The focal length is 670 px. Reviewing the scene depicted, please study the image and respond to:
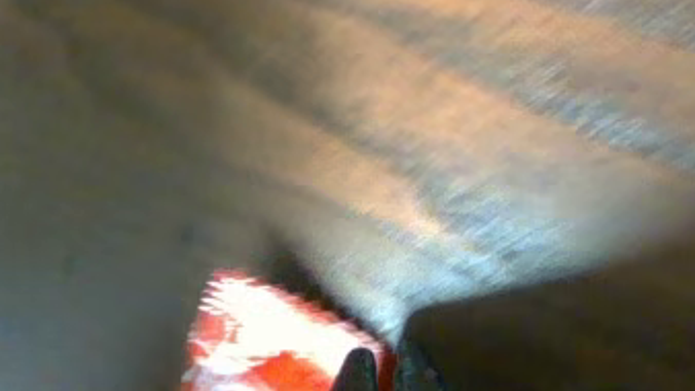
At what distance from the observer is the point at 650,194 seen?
8.0 centimetres

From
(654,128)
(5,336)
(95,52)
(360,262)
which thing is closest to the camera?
(654,128)

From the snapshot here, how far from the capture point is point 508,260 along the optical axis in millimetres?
91

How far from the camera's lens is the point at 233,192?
120 millimetres

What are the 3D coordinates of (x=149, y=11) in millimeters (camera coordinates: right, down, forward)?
(-39, -36, 131)

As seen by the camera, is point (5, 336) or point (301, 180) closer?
point (301, 180)

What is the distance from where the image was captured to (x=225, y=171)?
0.12 m

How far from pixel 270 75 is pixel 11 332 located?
0.10 metres

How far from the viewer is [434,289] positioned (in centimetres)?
9.7

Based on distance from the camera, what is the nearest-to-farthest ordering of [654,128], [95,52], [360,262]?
[654,128]
[360,262]
[95,52]

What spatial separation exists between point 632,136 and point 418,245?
0.03m

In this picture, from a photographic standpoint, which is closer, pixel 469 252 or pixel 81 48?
pixel 469 252

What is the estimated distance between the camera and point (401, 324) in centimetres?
10.1

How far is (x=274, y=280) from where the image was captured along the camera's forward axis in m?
0.12

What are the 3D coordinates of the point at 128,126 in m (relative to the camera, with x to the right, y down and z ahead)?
(-0.044, -0.014, 0.136)

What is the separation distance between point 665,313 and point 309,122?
6.0cm

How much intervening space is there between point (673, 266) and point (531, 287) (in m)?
0.02

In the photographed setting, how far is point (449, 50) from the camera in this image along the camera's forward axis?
94 millimetres

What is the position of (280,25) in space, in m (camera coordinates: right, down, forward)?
(-0.011, -0.029, 0.112)

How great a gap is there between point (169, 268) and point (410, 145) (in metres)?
0.06

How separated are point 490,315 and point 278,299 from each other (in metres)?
0.04

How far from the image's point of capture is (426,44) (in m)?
0.10
